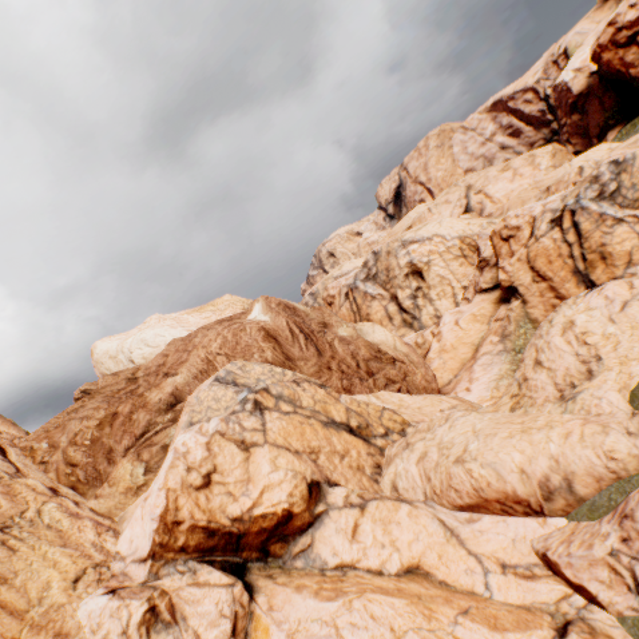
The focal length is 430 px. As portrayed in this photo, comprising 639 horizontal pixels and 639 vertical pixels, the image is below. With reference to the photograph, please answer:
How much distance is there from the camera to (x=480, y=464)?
10929 millimetres

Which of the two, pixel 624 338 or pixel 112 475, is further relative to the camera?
pixel 112 475

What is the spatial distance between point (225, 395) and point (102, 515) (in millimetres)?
6215

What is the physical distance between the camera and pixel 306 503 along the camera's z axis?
1165 centimetres

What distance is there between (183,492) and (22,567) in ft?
14.4

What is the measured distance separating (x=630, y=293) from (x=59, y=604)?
1710 cm

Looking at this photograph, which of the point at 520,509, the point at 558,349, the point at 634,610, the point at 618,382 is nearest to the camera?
the point at 634,610

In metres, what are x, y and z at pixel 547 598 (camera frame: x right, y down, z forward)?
(4.70, 5.83, 8.89)

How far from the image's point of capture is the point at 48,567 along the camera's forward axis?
10.3 m

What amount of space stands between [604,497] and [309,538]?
23.1ft

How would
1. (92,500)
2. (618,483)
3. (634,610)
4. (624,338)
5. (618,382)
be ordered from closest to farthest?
(634,610), (618,483), (618,382), (624,338), (92,500)

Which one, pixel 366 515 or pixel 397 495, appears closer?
pixel 366 515

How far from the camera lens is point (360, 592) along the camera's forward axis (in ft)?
30.8

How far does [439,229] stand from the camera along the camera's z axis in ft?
159

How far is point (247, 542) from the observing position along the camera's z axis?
11201mm

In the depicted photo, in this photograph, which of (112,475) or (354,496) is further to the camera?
(112,475)

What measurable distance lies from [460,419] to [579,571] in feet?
17.3

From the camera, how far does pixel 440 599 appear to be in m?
9.08

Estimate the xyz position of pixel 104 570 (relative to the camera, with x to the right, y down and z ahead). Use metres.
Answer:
(-6.18, 7.22, 11.32)

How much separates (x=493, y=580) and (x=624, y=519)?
3046 millimetres

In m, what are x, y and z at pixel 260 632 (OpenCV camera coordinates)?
(-1.36, 7.12, 9.10)

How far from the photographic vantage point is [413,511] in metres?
11.3

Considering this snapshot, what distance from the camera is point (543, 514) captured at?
10.3 metres
